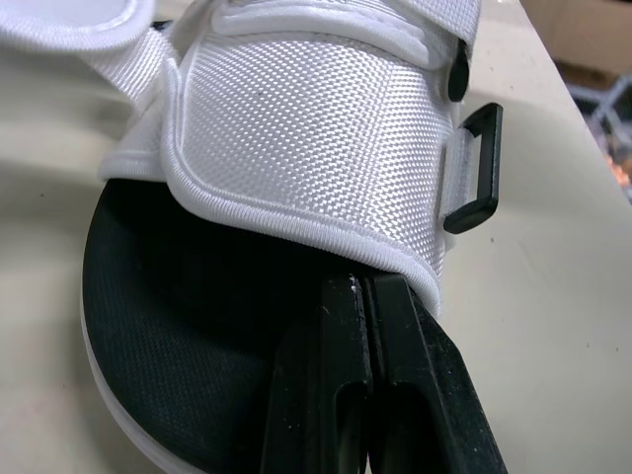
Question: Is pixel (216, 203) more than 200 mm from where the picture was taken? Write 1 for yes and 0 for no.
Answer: 0

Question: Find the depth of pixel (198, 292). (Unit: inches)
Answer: About 3.8 in.

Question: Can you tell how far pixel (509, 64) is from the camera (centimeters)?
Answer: About 24.6 cm.

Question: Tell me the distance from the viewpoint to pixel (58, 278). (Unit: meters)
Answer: About 0.107 m.

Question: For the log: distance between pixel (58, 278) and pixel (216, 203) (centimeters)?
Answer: About 5.9 cm.

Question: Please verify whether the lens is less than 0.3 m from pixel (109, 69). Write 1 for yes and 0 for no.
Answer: 1

